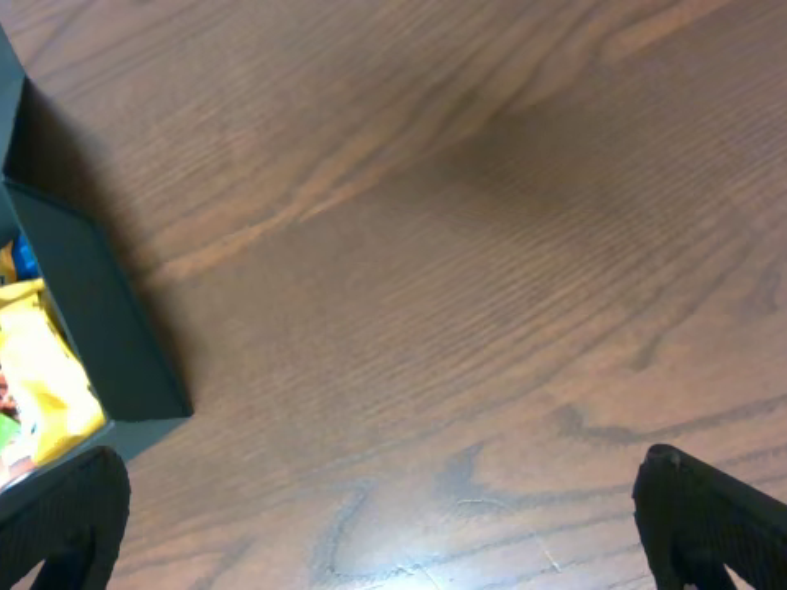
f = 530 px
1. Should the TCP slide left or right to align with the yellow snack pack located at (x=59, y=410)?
left
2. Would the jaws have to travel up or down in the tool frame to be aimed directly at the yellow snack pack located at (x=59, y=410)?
down
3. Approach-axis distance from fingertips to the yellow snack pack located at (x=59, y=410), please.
177 mm
